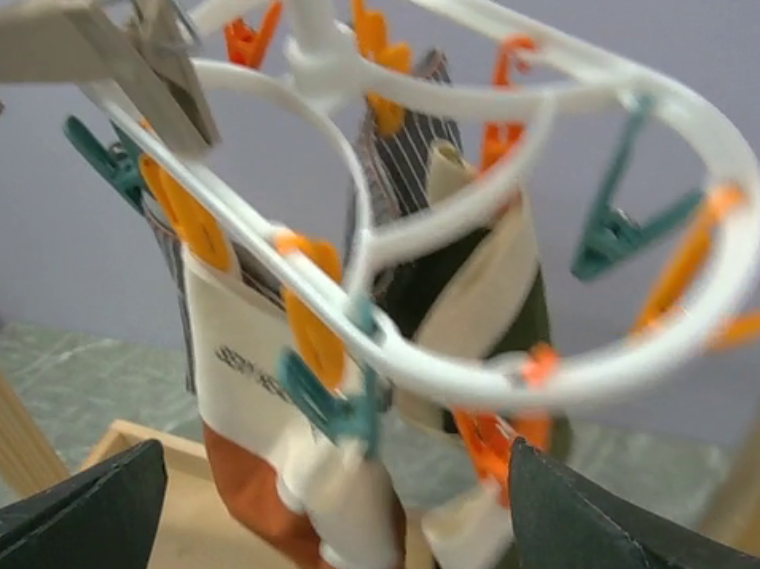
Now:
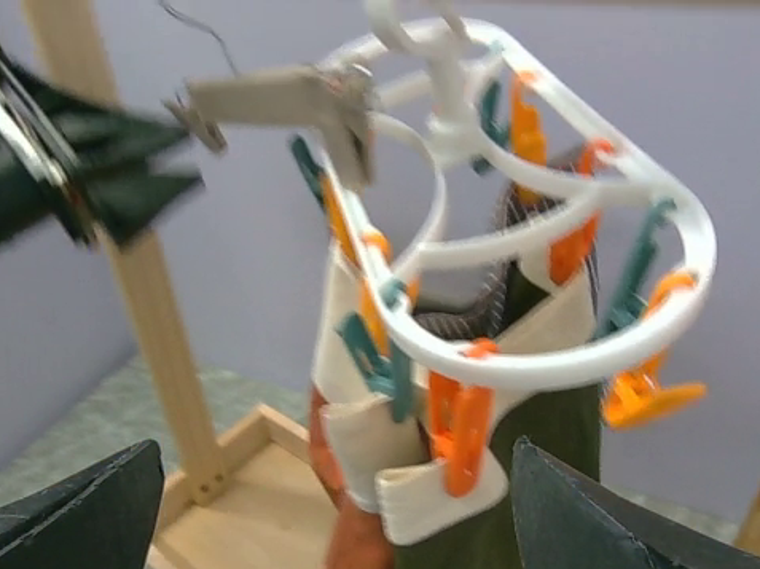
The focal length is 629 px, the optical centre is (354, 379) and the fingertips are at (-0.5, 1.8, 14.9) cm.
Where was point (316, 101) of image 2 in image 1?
[102, 45]
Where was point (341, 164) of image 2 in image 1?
[166, 127]
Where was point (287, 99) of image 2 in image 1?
[61, 46]
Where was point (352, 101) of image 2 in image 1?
[159, 36]
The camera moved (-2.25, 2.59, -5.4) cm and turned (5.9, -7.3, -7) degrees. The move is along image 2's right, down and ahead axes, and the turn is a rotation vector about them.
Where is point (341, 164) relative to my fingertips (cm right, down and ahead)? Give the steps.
Match in image 1: (166, 127)
Lens distortion: small
Corrected for the turn = (166, 127) rotated by (-5.9, 7.3, 7) degrees = (281, 190)
Shift in x = 281 − 341 = -60 px
Pixels from centre = 281 − 354 = -73 px
Depth = (focal length × move right − pixels from centre × move ahead) ÷ shift = (629 × (-2.25) − (-73) × (-5.4)) ÷ (-60) = (-1415.25 − 394.2) ÷ (-60) = -1809.45 ÷ (-60) = 30.2 cm
Right of the camera = (x − centre x) × depth ÷ focal length = (341 − 354) × 30.2 ÷ 629 = -0.6 cm
Down from the camera = (y − centre y) × depth ÷ focal length = (164 − 379) × 30.2 ÷ 629 = -10.3 cm
Offset = (right, down, depth) − fingertips = (-0.6, -10.3, 30.2) − (-0.5, 1.8, 14.9) = (-0.1, -12.1, 15.3) cm
Between the fingers? no
